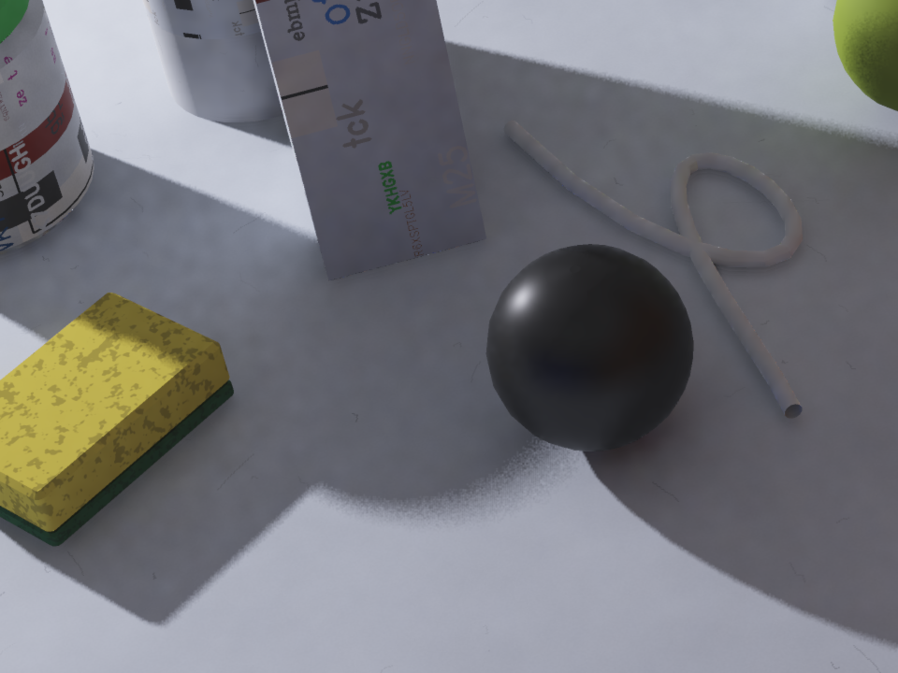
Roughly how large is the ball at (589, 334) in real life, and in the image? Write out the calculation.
Real span ~ 6.6 cm
Opposite edges: (589, 244), (589, 451)
Apparent span = 451 - 244 = 207 px
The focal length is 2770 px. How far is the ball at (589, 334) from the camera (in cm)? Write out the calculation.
Depth = focal length * real span / apparent span = 2770 * 6.6 / 207 = 88.3 cm
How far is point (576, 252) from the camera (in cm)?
87.8
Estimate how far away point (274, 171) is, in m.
1.05
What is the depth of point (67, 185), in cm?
103.6
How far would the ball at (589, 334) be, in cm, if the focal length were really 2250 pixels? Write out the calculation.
Depth = focal length * real span / apparent span = 2250 * 6.6 / 207 = 71.7 cm
